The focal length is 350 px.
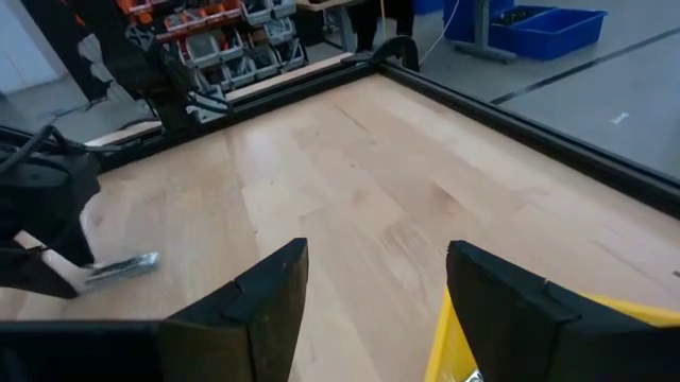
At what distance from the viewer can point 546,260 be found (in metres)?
0.255

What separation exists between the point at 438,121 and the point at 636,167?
0.220 metres

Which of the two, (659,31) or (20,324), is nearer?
(20,324)

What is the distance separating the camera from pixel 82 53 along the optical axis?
212.8 cm

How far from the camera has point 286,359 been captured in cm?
8.2

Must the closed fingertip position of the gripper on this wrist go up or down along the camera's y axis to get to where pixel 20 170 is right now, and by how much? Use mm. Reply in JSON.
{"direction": "up", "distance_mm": 36}

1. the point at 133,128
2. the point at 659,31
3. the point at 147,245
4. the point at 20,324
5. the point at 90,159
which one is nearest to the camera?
the point at 20,324

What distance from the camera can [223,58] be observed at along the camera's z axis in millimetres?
2010

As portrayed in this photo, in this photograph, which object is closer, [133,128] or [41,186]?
[41,186]

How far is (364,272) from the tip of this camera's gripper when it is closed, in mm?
180

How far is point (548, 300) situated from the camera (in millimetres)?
65

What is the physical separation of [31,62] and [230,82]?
12.184 feet

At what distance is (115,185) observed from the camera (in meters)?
0.509

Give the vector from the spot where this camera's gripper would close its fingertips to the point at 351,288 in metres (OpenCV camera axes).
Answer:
(-0.003, 0.058, 0.164)

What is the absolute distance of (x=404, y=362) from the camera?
219mm

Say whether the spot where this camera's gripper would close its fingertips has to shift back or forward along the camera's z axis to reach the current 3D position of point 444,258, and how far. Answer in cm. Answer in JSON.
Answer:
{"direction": "forward", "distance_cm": 16.7}

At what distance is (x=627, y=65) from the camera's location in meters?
2.230

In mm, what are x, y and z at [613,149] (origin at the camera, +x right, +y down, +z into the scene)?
(1291, -207, 1615)

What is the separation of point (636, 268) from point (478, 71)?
276.3 centimetres

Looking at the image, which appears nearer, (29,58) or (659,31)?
(659,31)

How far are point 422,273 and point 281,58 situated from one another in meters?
2.091

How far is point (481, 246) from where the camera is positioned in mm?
278

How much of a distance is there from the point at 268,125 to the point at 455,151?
308 mm

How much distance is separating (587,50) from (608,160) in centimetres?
293.4

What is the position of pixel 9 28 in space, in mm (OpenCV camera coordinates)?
(-3741, -1849, 3838)

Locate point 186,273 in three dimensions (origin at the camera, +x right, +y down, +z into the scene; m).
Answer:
(-0.149, 0.077, 0.326)

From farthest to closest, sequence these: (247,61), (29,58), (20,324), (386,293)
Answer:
(29,58), (247,61), (386,293), (20,324)
